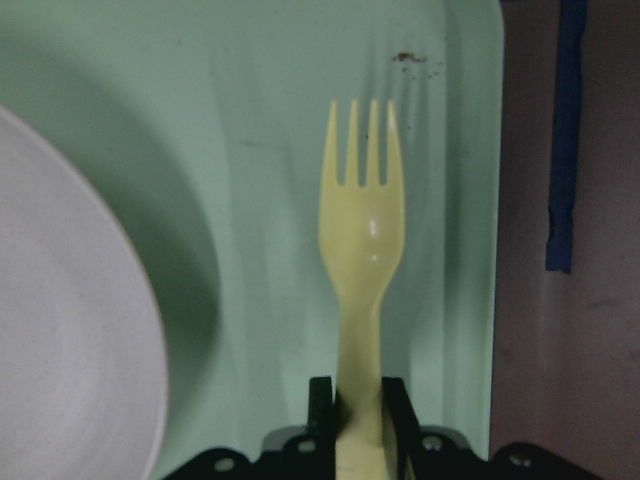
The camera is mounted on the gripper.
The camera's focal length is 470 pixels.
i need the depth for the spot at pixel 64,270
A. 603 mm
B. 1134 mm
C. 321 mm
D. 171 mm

D

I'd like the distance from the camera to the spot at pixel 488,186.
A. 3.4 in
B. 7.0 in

B

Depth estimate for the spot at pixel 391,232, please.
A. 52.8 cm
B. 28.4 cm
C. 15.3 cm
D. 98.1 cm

C

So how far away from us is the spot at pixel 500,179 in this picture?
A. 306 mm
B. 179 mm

B

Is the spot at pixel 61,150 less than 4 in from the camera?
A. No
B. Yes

A

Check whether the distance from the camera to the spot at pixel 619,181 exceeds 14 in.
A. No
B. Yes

A

